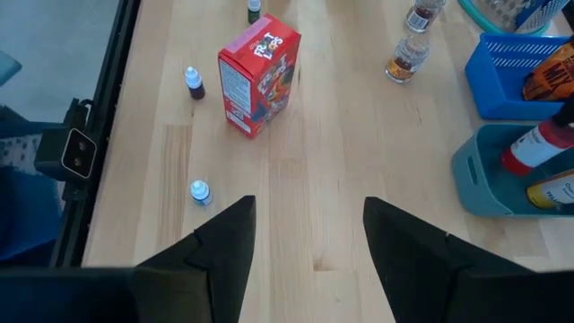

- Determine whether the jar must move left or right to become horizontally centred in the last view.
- left
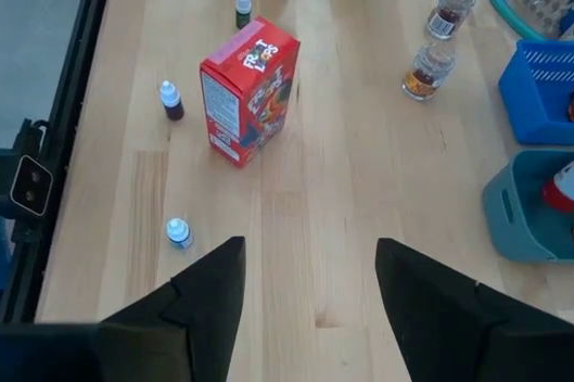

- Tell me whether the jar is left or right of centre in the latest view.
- right
